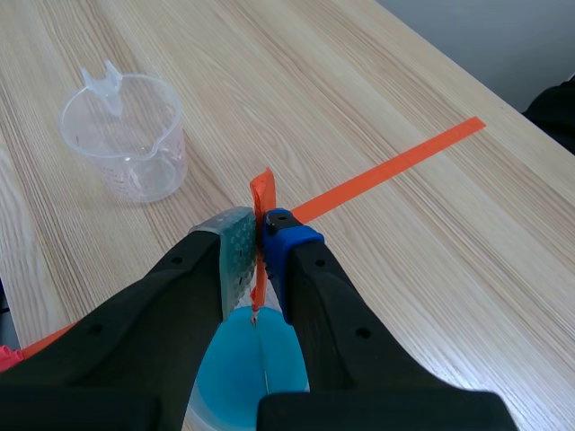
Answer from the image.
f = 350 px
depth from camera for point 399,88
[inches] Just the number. 18.2
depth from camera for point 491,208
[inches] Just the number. 14.8
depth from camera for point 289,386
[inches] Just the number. 9.4
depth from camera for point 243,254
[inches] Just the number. 4.7
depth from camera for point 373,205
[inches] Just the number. 14.2
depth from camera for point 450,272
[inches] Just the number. 13.1
